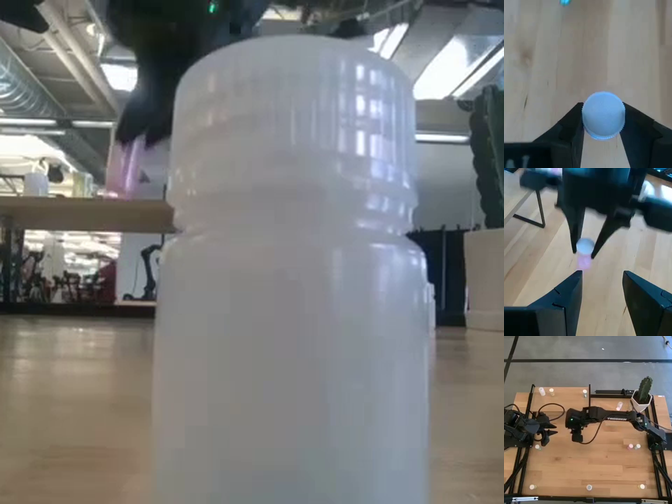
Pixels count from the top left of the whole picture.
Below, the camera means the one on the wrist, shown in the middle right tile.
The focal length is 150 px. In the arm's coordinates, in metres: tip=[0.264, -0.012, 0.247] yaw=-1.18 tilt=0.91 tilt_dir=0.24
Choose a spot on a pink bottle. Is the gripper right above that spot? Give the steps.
Pink bottle: at (584, 255)
Spot straight below the gripper: (572, 323)
Gap right in the picture ≈ -0.001 m
Gap up in the picture ≈ 0.072 m
Picture right, in the arm's axes = (cos(yaw), sin(yaw)) = (cos(-1.18), sin(-1.18)) = (0.381, -0.925)
Picture up, in the arm's axes = (-sin(yaw), cos(yaw)) = (0.925, 0.381)
Move = gap right · picture right + gap up · picture up = -0.001 · (0.381, -0.925) + 0.072 · (0.925, 0.381) = (0.066, 0.028) m
Goal = tip + move = (0.264, -0.012) + (0.066, 0.028) = (0.330, 0.016) m
Distance to move = √(0.066² + 0.028²) = 0.072 m
Lined up (within 0.02 m)? 0.072 ≥ 0.02, so no
